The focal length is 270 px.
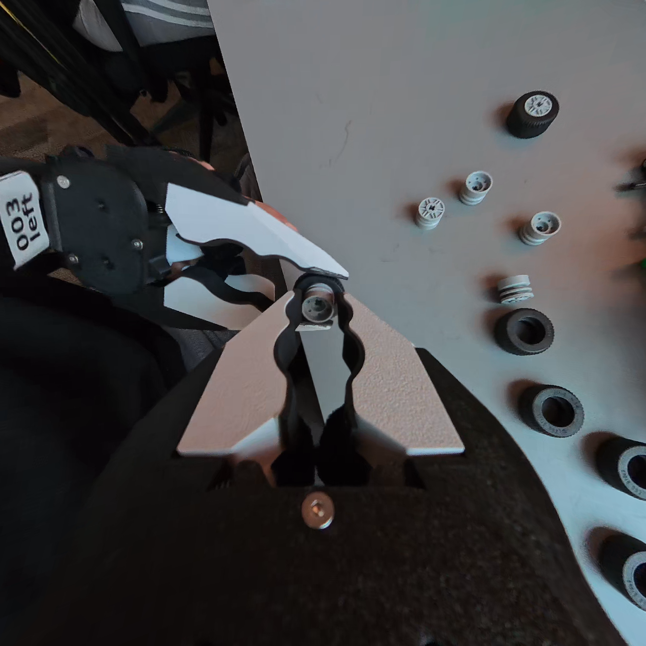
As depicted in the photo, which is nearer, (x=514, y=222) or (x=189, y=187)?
(x=189, y=187)

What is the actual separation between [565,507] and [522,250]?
164 millimetres

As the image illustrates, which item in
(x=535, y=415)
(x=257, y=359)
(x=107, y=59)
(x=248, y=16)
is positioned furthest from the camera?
(x=107, y=59)

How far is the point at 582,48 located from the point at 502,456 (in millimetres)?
339

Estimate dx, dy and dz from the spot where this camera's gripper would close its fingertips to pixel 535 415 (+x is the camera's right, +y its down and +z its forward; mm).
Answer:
(126, 69, 7)

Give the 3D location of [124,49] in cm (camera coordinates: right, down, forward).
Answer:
(-46.0, -63.4, 62.9)

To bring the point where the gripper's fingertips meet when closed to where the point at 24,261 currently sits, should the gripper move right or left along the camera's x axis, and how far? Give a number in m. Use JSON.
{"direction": "left", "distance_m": 0.144}

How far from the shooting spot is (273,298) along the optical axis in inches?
7.70

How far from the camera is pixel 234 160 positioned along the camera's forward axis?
112.3 cm

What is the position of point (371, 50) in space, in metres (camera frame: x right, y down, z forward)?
(0.044, -0.248, 0.246)

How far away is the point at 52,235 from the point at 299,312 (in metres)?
0.14

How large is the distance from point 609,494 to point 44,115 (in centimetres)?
227.9

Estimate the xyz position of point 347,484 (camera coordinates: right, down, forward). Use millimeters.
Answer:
(16, 106, 177)

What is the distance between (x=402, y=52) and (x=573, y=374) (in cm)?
29.6

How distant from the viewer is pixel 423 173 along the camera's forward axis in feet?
0.71

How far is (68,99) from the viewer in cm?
56.9

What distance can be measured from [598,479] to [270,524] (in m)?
0.21

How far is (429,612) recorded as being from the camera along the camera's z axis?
39 mm

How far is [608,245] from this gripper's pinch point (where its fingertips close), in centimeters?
20.4

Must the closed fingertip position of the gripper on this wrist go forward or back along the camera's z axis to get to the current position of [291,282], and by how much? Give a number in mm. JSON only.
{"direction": "forward", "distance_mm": 60}

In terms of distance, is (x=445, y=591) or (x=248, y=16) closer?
(x=445, y=591)

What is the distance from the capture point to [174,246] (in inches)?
6.60

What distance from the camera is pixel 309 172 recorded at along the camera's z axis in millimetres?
230

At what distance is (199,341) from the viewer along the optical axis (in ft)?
1.12

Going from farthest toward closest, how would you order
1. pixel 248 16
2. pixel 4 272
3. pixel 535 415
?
pixel 248 16, pixel 535 415, pixel 4 272

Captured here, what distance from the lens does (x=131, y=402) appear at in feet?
0.86

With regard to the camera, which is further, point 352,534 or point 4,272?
point 4,272
